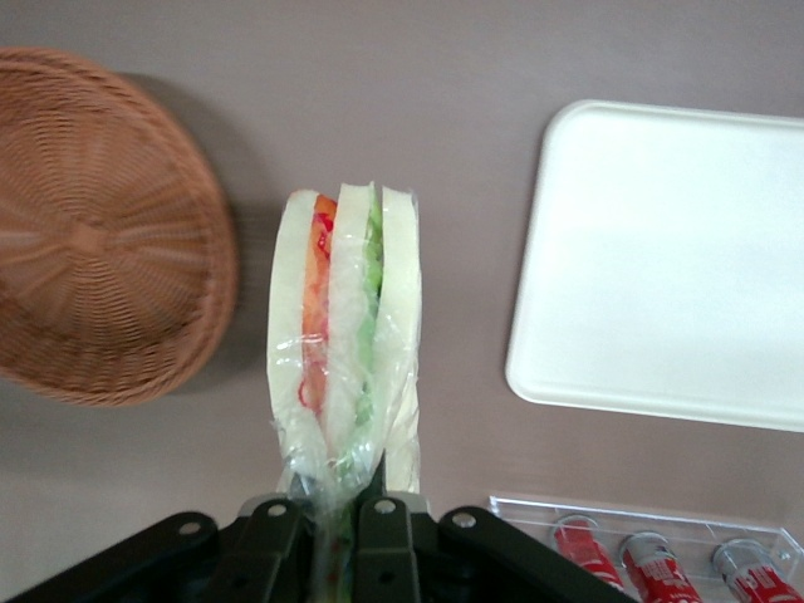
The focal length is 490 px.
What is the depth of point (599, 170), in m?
0.401
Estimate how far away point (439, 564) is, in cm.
10.6
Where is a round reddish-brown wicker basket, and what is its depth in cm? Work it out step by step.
Location: (118, 250)
Edge pixels: (118, 77), (118, 403)
Span in the image = 403 - 77 = 326 px
Real span ≈ 27.0 cm
Depth = focal length × real span / span in the image = 490 × 27.0 / 326 = 40.6 cm
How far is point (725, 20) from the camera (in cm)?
36.5
